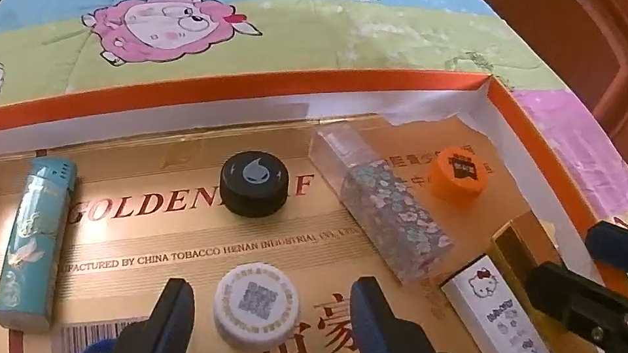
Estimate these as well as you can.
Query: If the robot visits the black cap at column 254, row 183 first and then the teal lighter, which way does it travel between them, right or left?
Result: left
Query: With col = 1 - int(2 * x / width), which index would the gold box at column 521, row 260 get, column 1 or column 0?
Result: column 0
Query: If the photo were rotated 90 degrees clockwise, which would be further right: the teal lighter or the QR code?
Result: the teal lighter
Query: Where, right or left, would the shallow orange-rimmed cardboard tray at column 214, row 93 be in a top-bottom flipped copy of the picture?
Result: left
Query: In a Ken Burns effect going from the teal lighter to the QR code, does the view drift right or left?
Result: right
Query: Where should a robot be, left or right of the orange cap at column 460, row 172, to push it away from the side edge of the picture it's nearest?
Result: right
